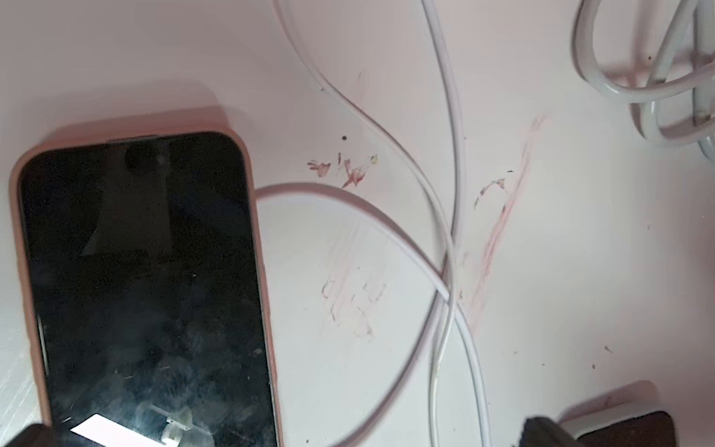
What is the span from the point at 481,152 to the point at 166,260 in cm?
14.7

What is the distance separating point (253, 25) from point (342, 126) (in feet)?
0.166

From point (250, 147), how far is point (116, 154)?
0.049 m

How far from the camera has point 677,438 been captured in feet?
0.920

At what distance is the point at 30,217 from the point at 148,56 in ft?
0.204

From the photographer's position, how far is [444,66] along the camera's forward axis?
0.211 meters

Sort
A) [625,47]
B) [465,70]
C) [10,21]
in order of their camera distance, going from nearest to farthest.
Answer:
[10,21]
[465,70]
[625,47]

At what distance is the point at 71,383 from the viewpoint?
5.51 inches

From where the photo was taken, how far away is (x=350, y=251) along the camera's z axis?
7.74 inches

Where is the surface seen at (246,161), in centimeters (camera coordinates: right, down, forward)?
(-3.9, -2.0, 15.7)

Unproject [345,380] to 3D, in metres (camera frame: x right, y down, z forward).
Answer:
(-0.006, 0.058, 0.201)

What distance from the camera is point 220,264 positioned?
157mm

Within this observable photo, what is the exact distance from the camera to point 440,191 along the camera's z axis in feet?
0.711

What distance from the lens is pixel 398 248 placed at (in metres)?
0.208

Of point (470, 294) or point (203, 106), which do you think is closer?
point (203, 106)

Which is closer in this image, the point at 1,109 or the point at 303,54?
the point at 1,109

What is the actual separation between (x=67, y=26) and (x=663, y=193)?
0.304m

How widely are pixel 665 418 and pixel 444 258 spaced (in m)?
0.149

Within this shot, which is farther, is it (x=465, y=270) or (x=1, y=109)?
(x=465, y=270)

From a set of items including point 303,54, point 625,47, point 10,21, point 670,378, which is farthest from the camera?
point 670,378

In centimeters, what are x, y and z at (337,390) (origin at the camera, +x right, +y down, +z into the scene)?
(-1.0, 6.2, 19.9)

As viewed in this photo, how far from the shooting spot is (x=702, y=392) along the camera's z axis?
0.318 meters

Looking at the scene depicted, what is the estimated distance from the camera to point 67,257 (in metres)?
0.136
